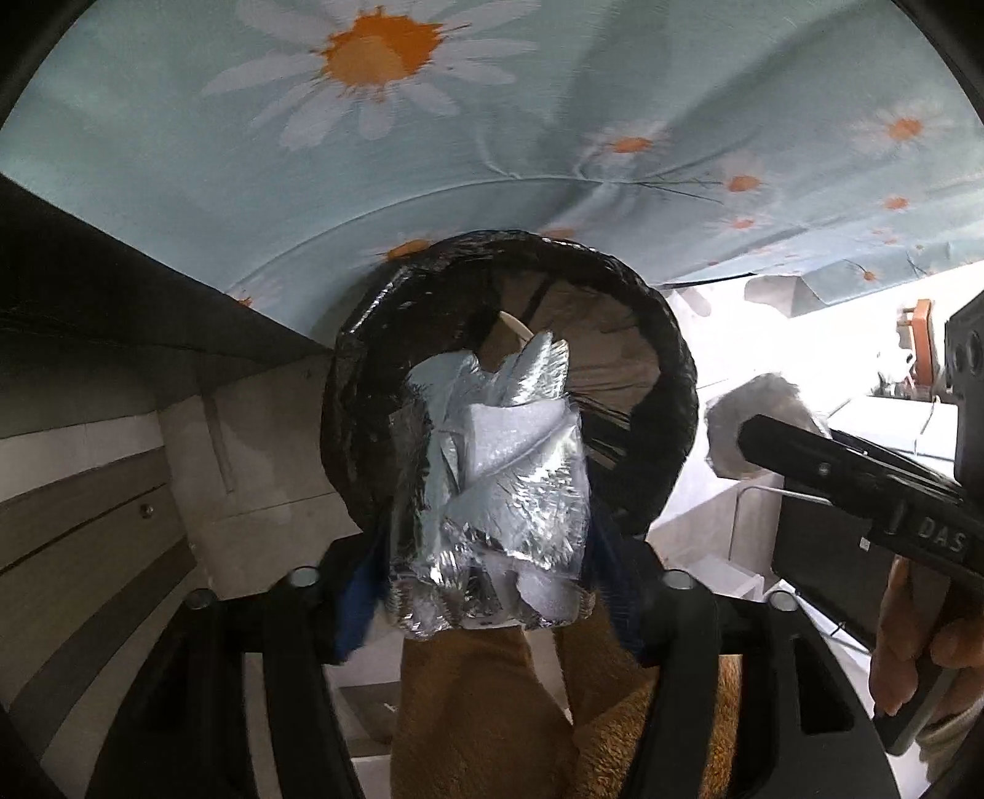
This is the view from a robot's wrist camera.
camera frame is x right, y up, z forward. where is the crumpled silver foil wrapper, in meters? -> (0.000, -0.016, 0.081)
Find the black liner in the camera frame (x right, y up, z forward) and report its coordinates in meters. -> (0.131, 0.008, 0.271)
